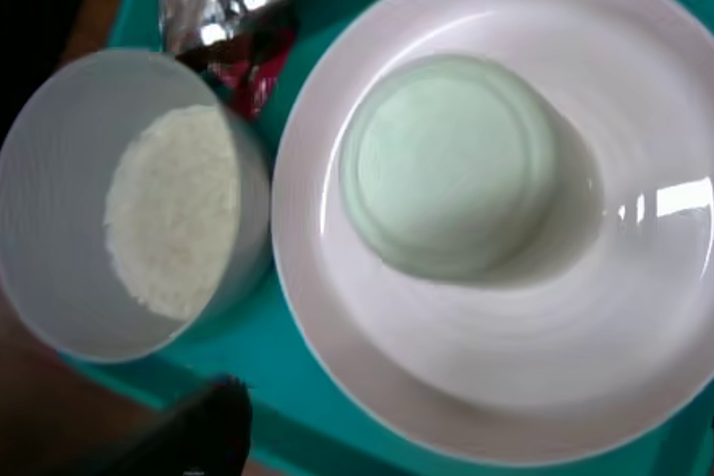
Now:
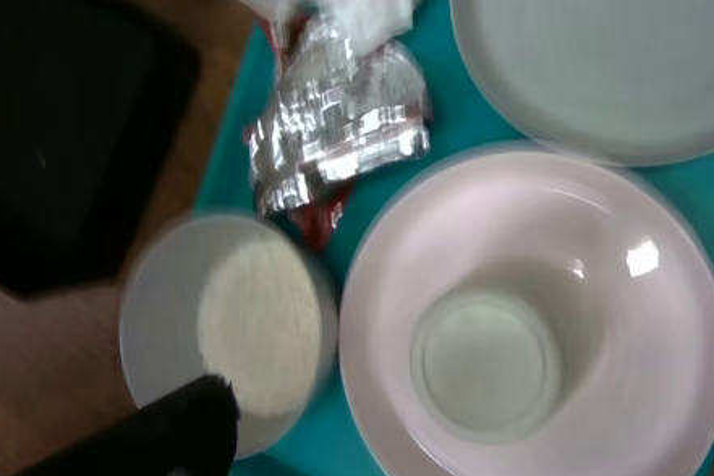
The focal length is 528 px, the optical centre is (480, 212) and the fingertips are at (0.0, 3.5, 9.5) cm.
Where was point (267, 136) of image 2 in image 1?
out of view
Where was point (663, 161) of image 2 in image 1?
out of view
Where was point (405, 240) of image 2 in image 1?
[356, 84]
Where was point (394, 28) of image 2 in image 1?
out of view
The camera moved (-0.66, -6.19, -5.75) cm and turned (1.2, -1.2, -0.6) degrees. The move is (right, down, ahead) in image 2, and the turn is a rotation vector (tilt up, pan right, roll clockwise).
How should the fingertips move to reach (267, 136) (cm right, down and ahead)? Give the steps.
Same point in image 1: out of view, so can't triangulate
Depth ~ 28.3 cm
Right of the camera = (x - centre x) * depth / focal length = (267 - 480) * 28.3 / 528 = -11.4 cm
Down from the camera = (y - centre y) * depth / focal length = (136 - 212) * 28.3 / 528 = -4.1 cm
From the fingertips = (right, down, depth) - fingertips = (-11.4, -4.1, 28.3) - (0.0, 3.5, 9.5) = (-11.4, -7.6, 18.8) cm
Between the fingers? no
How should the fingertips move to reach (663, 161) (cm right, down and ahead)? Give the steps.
Same point in image 1: out of view, so can't triangulate
Depth ~ 24.6 cm
Right of the camera = (x - centre x) * depth / focal length = (663 - 480) * 24.6 / 528 = 8.5 cm
Down from the camera = (y - centre y) * depth / focal length = (161 - 212) * 24.6 / 528 = -2.4 cm
From the fingertips = (right, down, depth) - fingertips = (8.5, -2.4, 24.6) - (0.0, 3.5, 9.5) = (8.5, -5.9, 15.1) cm
Between the fingers? no
